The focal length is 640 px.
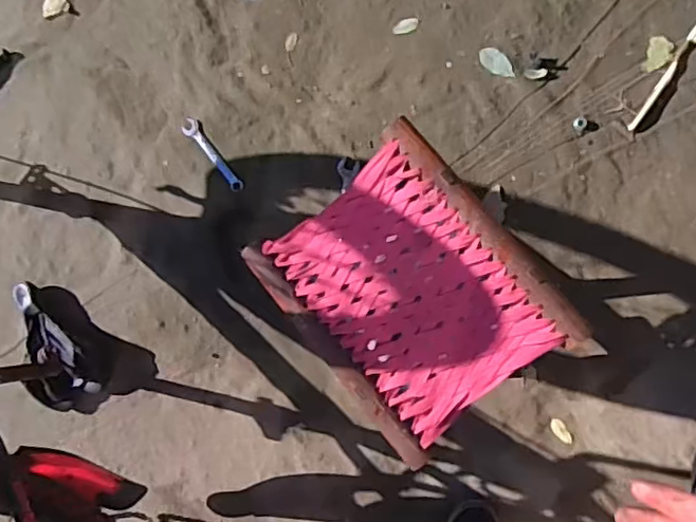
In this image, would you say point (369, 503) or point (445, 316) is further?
point (369, 503)

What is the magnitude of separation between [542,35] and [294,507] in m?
0.851

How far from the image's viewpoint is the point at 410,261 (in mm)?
732

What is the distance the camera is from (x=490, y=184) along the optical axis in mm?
990

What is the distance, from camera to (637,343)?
0.947 meters

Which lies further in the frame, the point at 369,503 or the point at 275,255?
the point at 369,503

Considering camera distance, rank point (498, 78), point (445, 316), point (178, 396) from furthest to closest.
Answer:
point (178, 396) > point (498, 78) > point (445, 316)

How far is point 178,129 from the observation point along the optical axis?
1.059m

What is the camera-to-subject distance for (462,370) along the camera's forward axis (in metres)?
0.724

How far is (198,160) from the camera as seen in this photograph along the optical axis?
1.057 metres

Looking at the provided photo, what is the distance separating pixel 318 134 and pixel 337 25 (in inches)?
6.84

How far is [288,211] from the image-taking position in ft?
3.440

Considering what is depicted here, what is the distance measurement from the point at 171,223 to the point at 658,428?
2.711ft

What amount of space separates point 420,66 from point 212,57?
0.338 meters

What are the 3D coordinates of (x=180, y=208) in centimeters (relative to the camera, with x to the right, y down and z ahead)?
(-27.4, -8.6, 106.0)

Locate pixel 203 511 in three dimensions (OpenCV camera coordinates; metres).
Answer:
(-0.242, 0.422, 1.077)

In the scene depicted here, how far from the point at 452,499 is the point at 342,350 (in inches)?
16.30

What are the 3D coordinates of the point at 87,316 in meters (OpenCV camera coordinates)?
(-0.438, 0.094, 1.092)

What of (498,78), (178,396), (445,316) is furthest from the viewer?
(178,396)

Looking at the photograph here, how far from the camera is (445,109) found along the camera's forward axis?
3.269 feet

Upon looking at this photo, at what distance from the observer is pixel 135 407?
1.100 m

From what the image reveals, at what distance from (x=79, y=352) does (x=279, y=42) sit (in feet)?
1.984

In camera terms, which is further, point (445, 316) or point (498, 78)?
point (498, 78)
